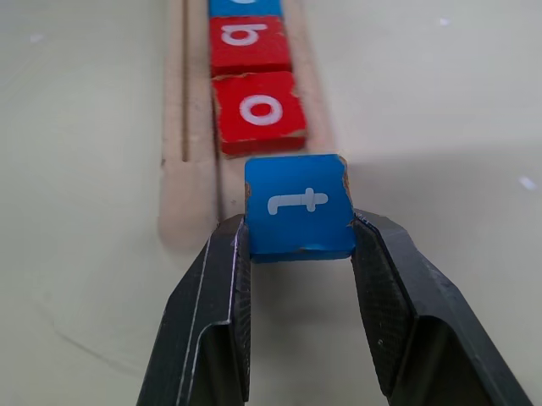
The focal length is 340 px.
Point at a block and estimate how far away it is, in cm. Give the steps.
Position in the image: (298, 211)
Edge pixels: (246, 210), (352, 205)
Apparent size = √((352 − 246)² + (210 − 205)²) = 106 px
Physical size ≈ 2.9 cm
Distance = focal length × physical size ÷ apparent size = 340 × 2.9 ÷ 106 = 9.3 cm
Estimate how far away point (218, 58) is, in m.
0.126
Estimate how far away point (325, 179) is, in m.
0.096
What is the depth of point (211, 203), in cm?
11.0
